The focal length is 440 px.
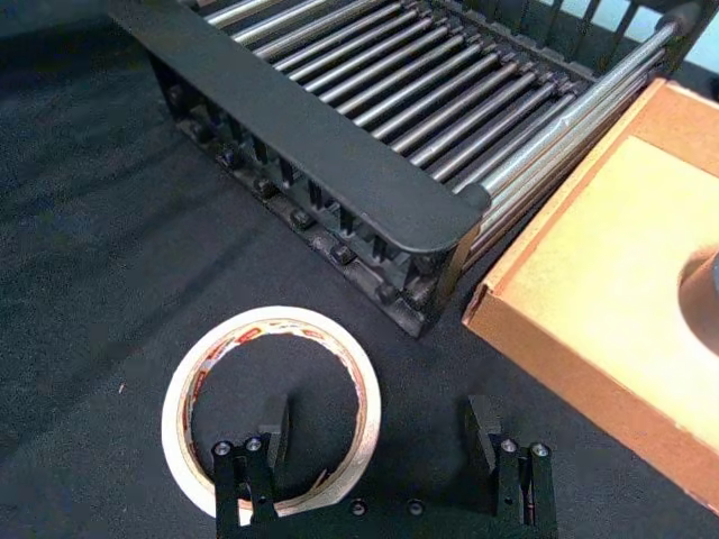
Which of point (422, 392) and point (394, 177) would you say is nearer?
point (394, 177)

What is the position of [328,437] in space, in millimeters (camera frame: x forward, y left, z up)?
(191, 15, -70)

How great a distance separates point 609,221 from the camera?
0.258 m

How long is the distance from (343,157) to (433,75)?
0.615 feet

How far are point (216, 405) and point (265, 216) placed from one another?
11.1 centimetres

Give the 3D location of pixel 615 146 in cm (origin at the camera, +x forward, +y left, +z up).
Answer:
(26.0, -15.0, 7.7)

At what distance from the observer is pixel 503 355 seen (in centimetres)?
21.4

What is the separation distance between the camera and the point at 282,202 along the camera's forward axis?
25.7 cm

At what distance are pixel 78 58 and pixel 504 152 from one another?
1.066 ft

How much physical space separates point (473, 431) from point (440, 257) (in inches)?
2.67

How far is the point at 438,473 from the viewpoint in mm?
185

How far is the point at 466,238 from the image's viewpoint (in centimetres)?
14.7

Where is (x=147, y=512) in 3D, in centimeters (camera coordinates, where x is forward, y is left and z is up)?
(17.4, 8.5, -9.4)

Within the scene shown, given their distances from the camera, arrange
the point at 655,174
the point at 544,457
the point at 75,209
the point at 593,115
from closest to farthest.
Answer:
the point at 544,457 < the point at 593,115 < the point at 75,209 < the point at 655,174

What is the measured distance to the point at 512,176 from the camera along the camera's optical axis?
17.3cm

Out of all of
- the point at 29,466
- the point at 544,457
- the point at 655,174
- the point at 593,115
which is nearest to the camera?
the point at 544,457

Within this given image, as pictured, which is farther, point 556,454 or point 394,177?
point 556,454

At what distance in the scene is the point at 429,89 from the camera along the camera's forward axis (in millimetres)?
313

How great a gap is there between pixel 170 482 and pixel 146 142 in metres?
0.214

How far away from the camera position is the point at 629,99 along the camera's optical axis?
0.258 metres

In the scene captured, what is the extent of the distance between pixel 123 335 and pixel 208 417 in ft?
0.206

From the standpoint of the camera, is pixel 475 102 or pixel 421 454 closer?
pixel 421 454

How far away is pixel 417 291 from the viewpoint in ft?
0.632
